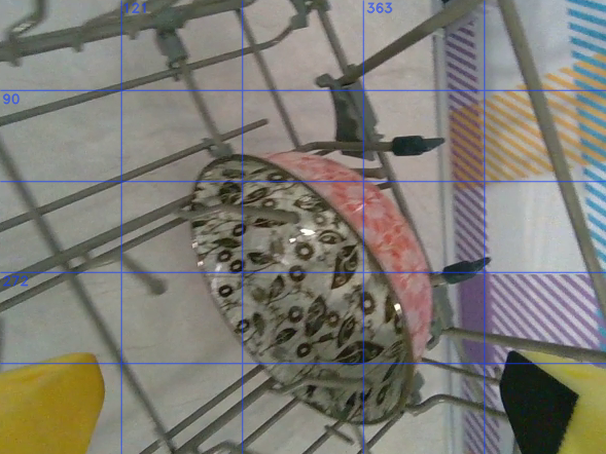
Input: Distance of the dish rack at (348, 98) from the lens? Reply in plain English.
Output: 19.8 centimetres from the camera.
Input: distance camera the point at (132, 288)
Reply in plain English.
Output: I'd estimate 21.3 centimetres.
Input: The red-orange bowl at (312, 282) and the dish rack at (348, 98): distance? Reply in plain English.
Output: Estimated: 9.5 centimetres.
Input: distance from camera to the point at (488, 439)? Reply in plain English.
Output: The camera is 38.3 centimetres from the point at (488, 439).
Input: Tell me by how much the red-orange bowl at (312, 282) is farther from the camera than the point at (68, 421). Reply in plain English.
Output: Something like 12.9 centimetres.
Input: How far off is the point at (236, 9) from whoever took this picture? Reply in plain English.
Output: Somewhere near 21.3 centimetres.
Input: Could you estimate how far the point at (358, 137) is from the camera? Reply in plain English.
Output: Approximately 19.9 centimetres.
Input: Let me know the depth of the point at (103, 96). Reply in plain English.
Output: Its depth is about 21.4 centimetres.
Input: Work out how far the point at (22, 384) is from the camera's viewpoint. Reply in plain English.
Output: Somewhere near 7.4 centimetres.
